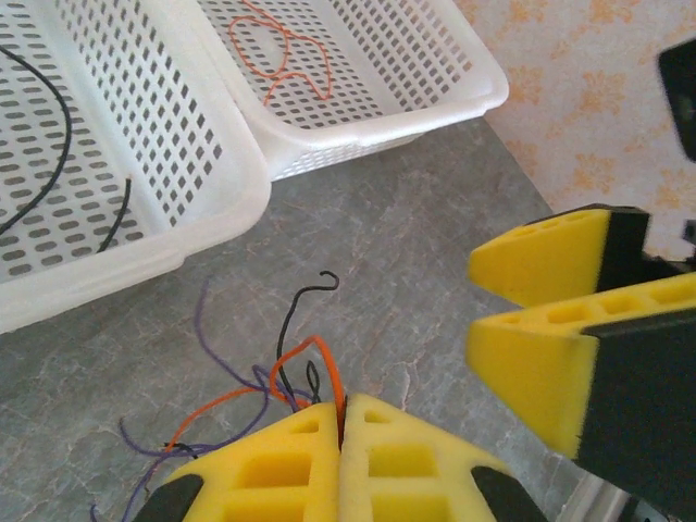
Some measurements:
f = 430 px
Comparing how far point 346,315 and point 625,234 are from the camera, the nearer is point 625,234.
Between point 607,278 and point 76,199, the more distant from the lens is point 76,199.
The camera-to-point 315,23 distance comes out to 46.0cm.
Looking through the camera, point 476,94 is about 38.2cm away.
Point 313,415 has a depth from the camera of 8.1cm.
